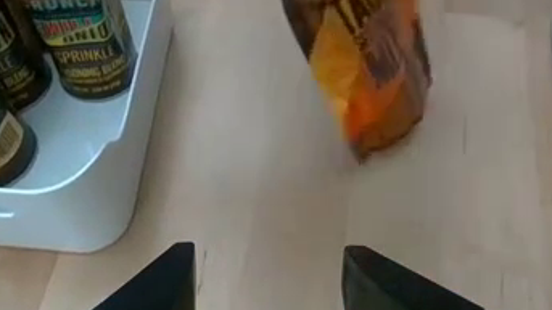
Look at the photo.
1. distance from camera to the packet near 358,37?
9.6 in
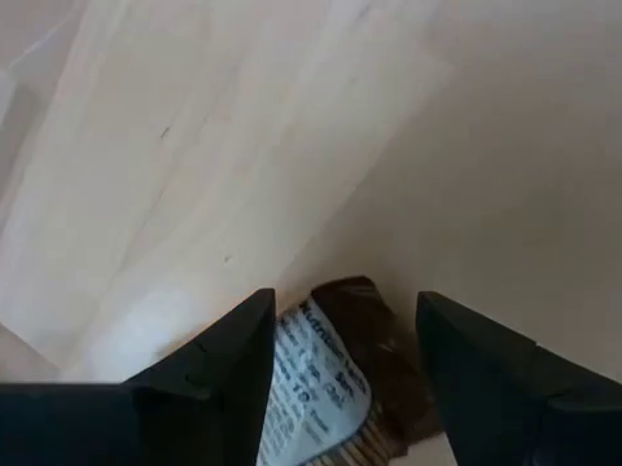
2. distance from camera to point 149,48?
4.8 in
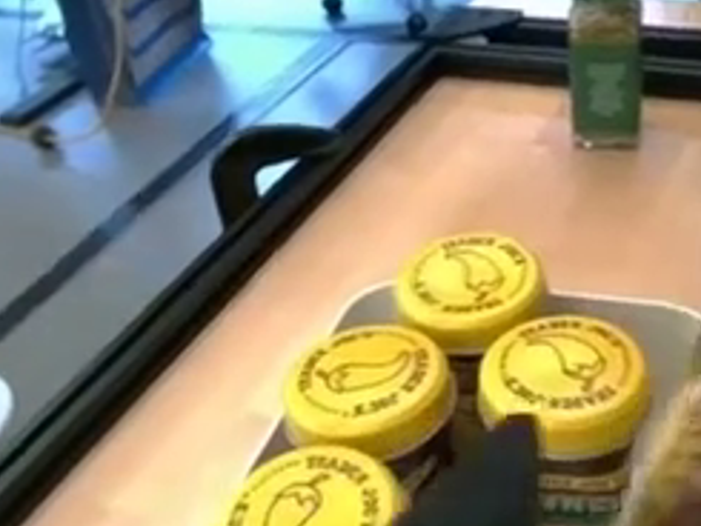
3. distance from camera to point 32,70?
131.1 in
